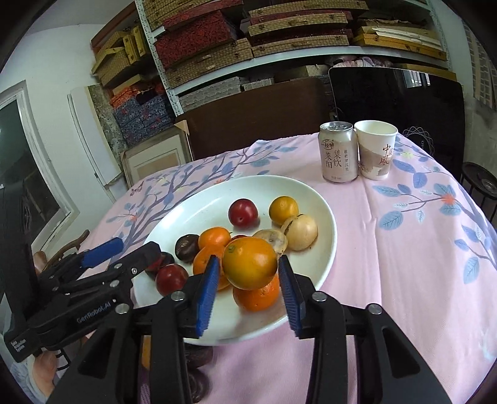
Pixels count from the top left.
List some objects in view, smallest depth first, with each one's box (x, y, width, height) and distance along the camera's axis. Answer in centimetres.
dark purple fruit: [185, 344, 28, 25]; 12.0 cm
white plate: [133, 175, 204, 171]; 16.0 cm
beige round fruit: [253, 229, 35, 28]; 18.0 cm
beige round fruit: [281, 214, 37, 37]; 19.2 cm
paper cup: [354, 120, 44, 60]; 21.6 cm
dark purple fruit: [175, 234, 25, 29]; 23.4 cm
beverage can: [318, 121, 40, 62]; 24.7 cm
patterned storage box: [166, 39, 87, 49]; 78.0 cm

